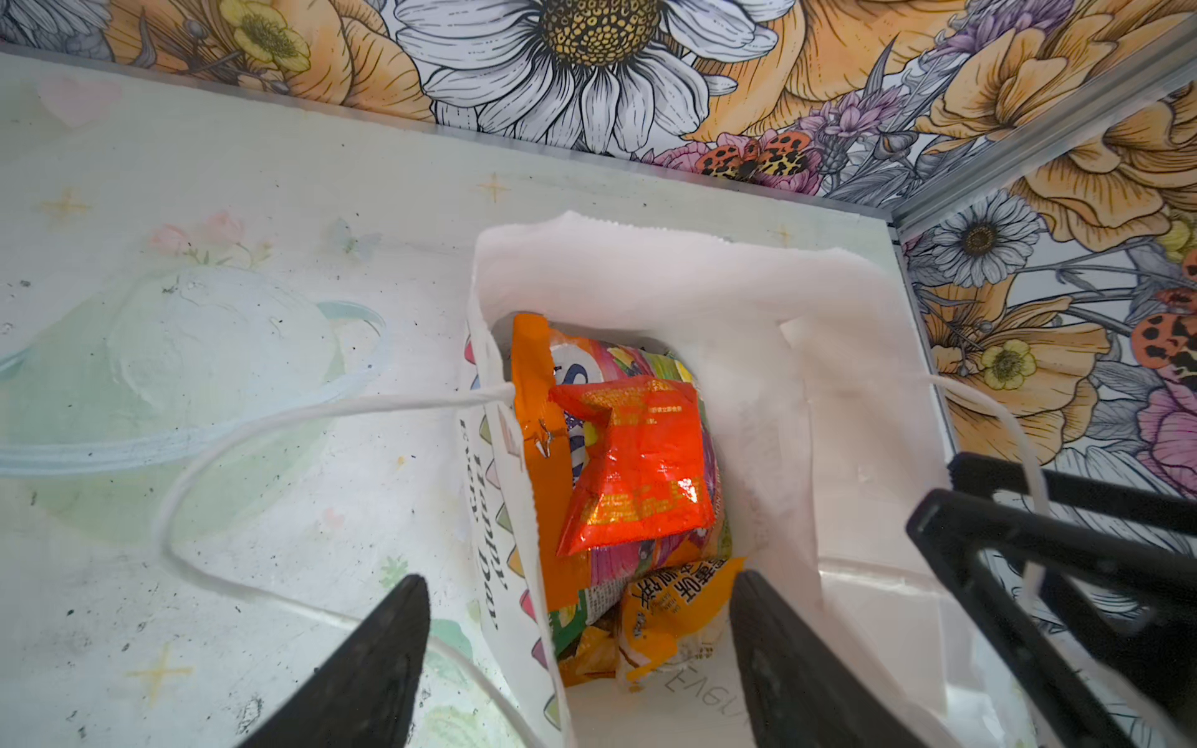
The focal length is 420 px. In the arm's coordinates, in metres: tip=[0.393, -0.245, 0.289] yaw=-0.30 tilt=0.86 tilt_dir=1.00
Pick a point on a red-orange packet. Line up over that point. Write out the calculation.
Red-orange packet: at (638, 465)
Where the gripper would land: (529, 576)
Offset right in the image ≈ 0.054 m
Offset up in the image ≈ 0.040 m
Image right, in the arm's axes = (cos(yaw), sin(yaw)) = (cos(-0.30), sin(-0.30)) = (0.955, -0.296)
Image up, in the arm's axes = (-sin(yaw), cos(yaw)) = (0.296, 0.955)
Move = offset right * image right + offset up * image up = 0.054 * (0.955, -0.296) + 0.040 * (0.296, 0.955) = (0.063, 0.022) m
Target = tip + move = (0.393, -0.245) + (0.063, 0.022) = (0.456, -0.223) m
Distance to move = sqrt(0.063^2 + 0.022^2) = 0.067 m
Lined up before the move (within 0.02 m)? 0.067 >= 0.02, so no
